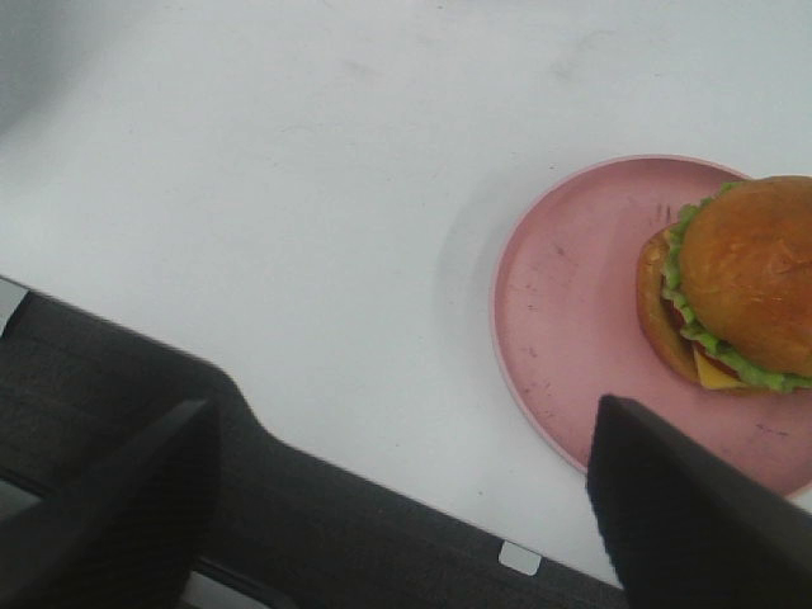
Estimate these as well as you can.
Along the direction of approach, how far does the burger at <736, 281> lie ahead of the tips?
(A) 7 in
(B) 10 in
A
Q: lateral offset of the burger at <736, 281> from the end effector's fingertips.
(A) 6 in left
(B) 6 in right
B
